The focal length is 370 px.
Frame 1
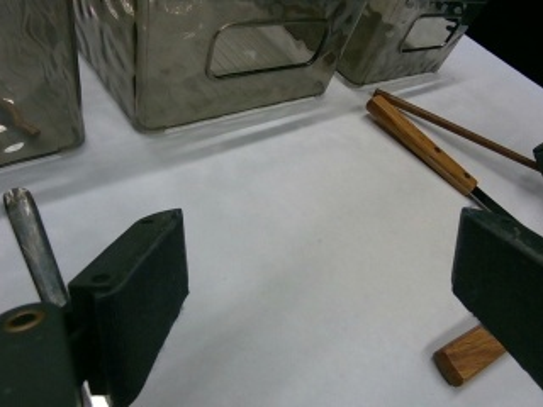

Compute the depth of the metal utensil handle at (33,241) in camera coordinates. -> The depth is 148mm.
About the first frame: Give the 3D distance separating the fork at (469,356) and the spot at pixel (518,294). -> Around 102mm, point to point.
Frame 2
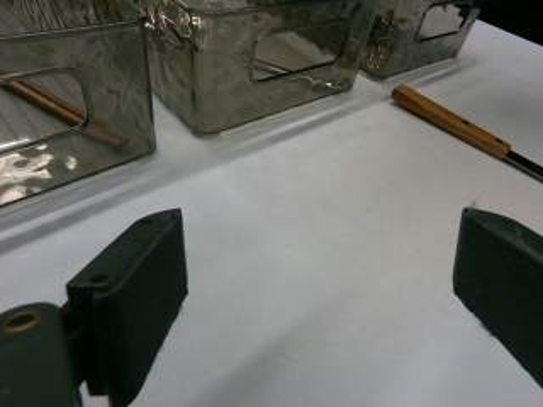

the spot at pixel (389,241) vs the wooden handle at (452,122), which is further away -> The wooden handle at (452,122), it's more distant.
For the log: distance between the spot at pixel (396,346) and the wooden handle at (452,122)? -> Best guess: 190mm.
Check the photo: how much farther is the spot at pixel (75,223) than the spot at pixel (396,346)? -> About 26mm further away.
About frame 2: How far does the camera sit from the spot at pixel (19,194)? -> 175mm, roughly.
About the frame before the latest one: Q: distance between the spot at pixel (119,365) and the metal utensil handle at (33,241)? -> About 105mm.
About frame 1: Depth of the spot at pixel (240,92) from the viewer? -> I'd say 218mm.
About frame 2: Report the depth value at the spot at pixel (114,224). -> The depth is 178mm.
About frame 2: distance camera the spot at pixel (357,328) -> About 154mm from the camera.
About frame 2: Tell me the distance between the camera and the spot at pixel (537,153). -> Approximately 275mm.
